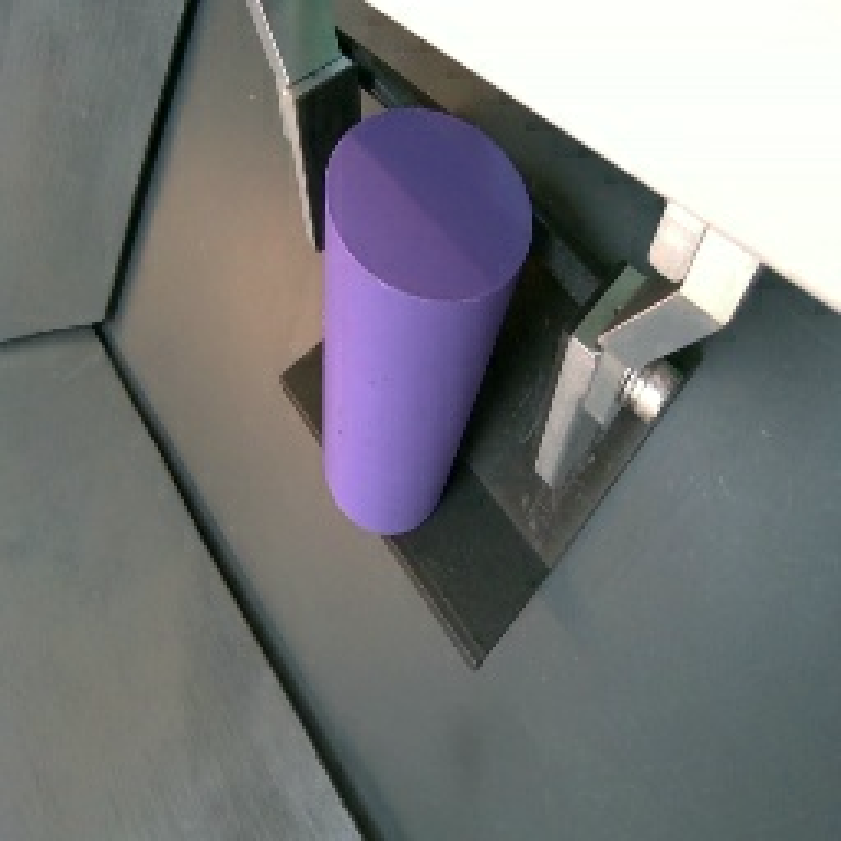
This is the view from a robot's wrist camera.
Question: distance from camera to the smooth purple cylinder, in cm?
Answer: Around 11.4 cm

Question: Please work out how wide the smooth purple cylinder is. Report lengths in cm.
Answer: Around 4.3 cm

